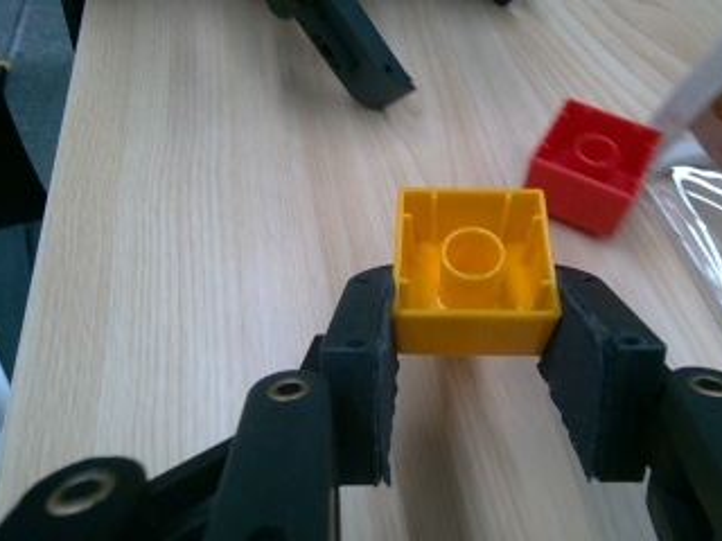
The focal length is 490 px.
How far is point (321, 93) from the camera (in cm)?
18.8
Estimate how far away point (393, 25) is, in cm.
21.4
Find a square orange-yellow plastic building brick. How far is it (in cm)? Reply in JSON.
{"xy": [474, 278], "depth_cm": 9.3}
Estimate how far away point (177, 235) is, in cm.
15.1
